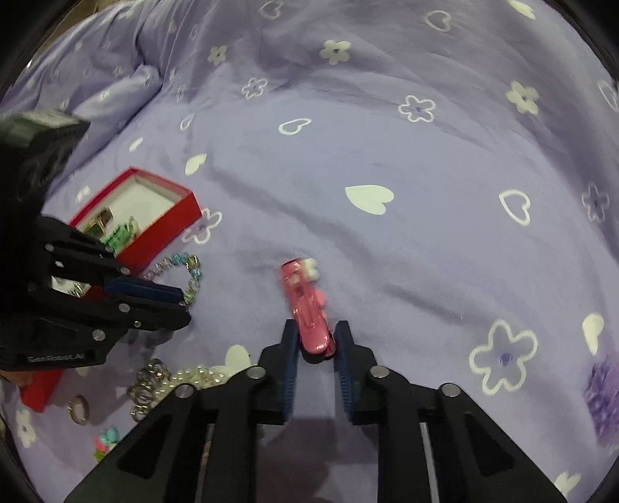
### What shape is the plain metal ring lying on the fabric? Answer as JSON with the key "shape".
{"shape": "round"}

### For my depth test, please say which of point (234,139) and point (139,158) is the farther object. Reply in plain English.
Farther: point (139,158)

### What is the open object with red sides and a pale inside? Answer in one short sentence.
It is a small open box.

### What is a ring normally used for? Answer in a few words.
Wearing on a finger

### Pick the nearer of the pink hair clip at pixel (305,305) and point (115,242). Reply in plain English.
the pink hair clip at pixel (305,305)

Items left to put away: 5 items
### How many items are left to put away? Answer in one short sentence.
There are 5 items left to put away.

